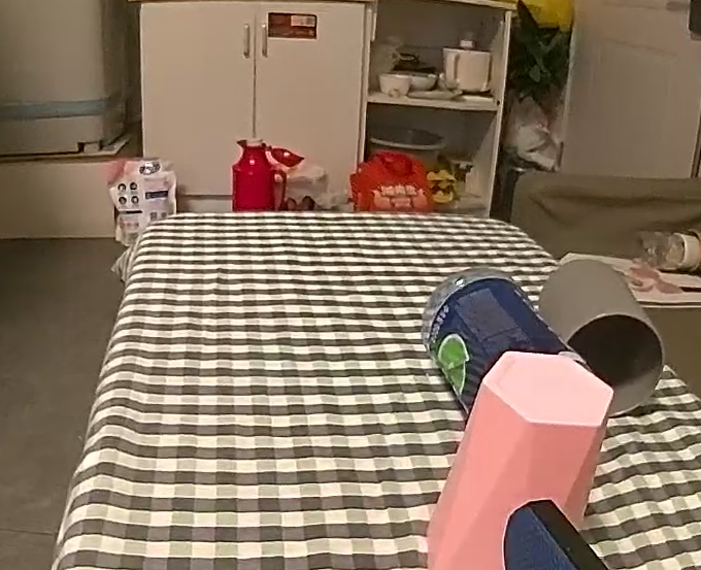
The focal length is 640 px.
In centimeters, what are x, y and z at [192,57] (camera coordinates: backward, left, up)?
(-184.7, 47.3, 71.8)

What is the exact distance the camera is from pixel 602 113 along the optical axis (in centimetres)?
200.7

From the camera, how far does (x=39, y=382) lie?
1.192 m

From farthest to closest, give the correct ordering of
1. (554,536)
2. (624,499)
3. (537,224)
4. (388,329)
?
1. (537,224)
2. (388,329)
3. (624,499)
4. (554,536)

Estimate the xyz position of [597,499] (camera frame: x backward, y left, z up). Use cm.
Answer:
(-30.8, -13.6, -11.1)

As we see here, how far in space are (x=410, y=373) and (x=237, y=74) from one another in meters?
1.691

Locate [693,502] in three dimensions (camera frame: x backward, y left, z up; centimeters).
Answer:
(-30.5, -19.8, -11.6)

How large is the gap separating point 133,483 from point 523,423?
7.43 inches

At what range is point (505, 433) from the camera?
219 millimetres

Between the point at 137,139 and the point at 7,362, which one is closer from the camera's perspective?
the point at 7,362

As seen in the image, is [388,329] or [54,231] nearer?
[388,329]

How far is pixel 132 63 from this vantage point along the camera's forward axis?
1.955 meters

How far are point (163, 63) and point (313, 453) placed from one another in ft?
5.893

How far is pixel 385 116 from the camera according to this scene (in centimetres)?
214.5

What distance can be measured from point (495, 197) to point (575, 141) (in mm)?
378

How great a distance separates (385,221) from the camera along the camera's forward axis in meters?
0.668

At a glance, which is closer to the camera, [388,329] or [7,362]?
[388,329]

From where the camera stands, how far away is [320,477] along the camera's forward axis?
30.9 cm

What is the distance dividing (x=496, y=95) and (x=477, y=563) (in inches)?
82.98

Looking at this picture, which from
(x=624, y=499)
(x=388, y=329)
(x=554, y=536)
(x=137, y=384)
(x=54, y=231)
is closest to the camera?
(x=554, y=536)

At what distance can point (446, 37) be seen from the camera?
214.9cm

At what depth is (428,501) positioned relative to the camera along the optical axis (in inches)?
11.85

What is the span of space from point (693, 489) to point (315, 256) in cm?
37.2
